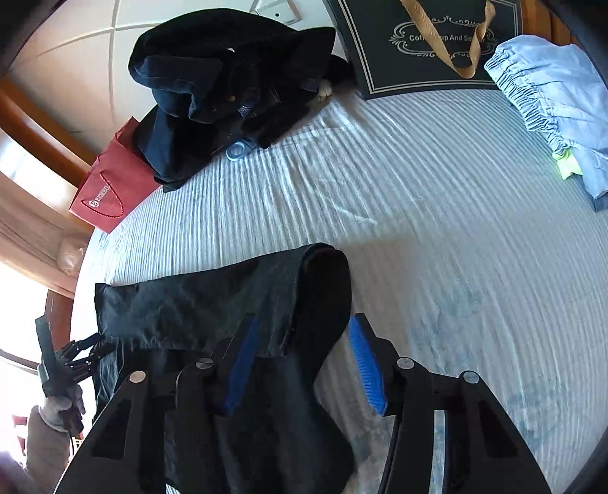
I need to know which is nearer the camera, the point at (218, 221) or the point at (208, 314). point at (208, 314)
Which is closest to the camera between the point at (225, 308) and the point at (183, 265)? point at (225, 308)
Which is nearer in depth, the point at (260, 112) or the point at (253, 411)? point at (253, 411)
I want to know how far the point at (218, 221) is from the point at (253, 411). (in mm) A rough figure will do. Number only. 214
